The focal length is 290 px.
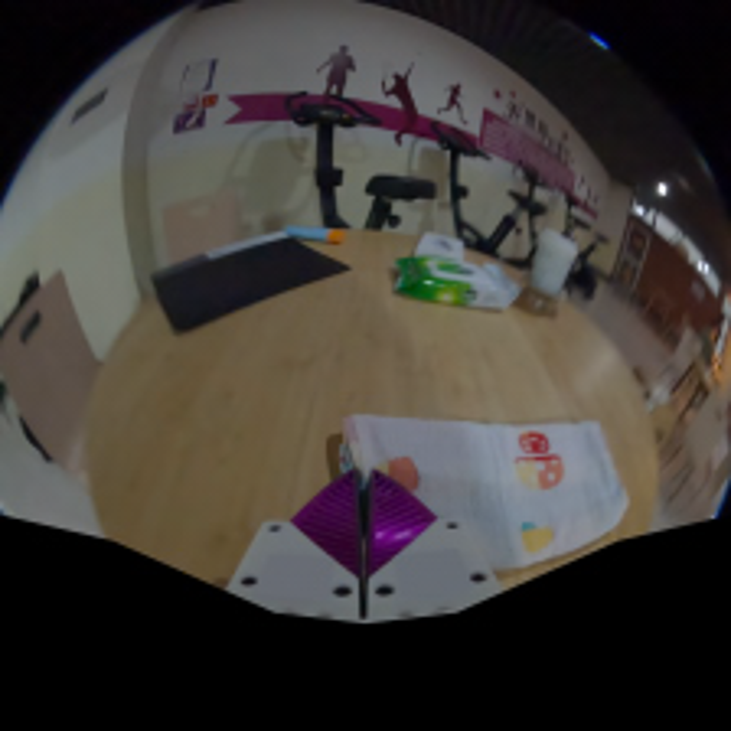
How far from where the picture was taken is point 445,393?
29.0cm

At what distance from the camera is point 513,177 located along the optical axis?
2.389 metres

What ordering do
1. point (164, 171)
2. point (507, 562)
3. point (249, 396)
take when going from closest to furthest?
point (507, 562) → point (249, 396) → point (164, 171)

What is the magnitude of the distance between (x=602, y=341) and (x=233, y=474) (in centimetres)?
67.9

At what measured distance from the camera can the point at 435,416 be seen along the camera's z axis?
0.266 meters

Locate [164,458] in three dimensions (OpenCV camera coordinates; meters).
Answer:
(-0.172, 0.081, 0.189)

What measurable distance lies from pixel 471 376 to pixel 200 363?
308 mm

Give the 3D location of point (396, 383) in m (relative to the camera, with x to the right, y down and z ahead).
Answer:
(0.032, 0.020, 0.294)

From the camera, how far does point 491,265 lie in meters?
0.491

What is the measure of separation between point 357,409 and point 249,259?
38.6cm

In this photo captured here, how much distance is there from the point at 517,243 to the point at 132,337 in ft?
12.930

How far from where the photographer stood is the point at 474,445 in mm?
223

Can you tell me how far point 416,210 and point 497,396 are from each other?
236.7cm

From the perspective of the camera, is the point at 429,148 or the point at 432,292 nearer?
the point at 432,292

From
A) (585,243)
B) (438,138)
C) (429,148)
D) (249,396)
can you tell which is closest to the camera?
(249,396)

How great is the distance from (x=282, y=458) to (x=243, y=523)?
6.4 centimetres

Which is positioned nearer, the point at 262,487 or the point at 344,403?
the point at 262,487

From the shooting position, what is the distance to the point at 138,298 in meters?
1.094

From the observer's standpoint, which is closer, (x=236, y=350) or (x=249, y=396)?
(x=249, y=396)

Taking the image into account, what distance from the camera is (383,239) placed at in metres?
0.680

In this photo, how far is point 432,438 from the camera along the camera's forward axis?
0.741ft

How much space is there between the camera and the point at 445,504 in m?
0.184

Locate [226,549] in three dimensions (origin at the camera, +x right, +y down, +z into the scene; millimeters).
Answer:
(-96, 128, 148)
